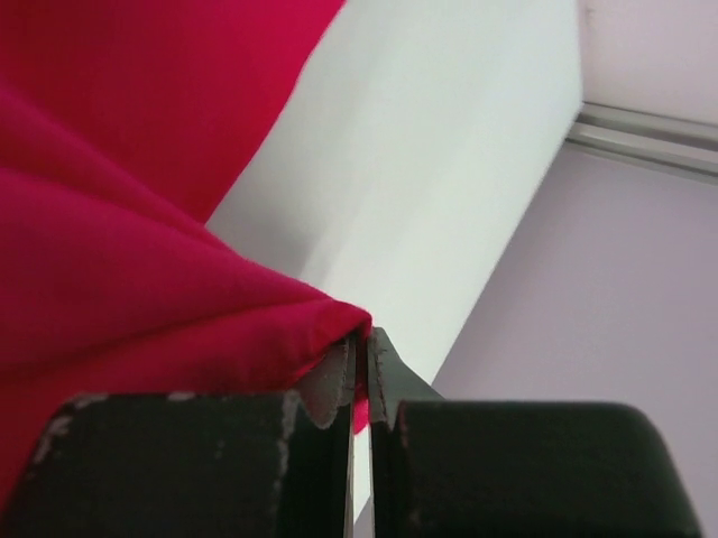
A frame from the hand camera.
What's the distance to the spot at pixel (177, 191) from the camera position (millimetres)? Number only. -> 112
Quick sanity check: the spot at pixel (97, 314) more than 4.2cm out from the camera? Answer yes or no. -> Yes.
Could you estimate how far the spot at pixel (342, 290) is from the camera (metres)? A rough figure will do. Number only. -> 0.19
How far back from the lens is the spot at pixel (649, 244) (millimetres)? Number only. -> 319
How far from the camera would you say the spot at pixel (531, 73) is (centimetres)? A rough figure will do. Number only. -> 25
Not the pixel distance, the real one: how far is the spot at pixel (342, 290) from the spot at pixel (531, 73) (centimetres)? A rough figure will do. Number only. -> 17
